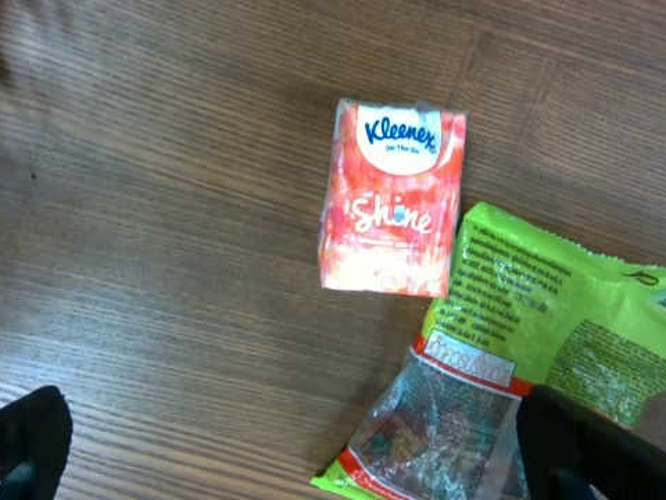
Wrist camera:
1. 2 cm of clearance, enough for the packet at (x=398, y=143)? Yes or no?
No.
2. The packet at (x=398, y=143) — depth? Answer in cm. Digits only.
17
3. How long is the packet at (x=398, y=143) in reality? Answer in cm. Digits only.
7
